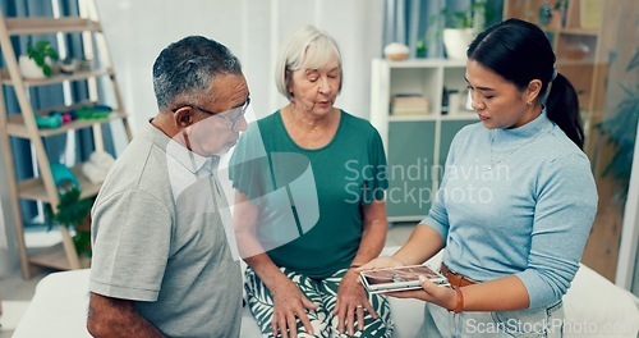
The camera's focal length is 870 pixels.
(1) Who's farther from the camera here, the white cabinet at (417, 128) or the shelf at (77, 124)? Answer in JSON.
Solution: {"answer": "white cabinet"}
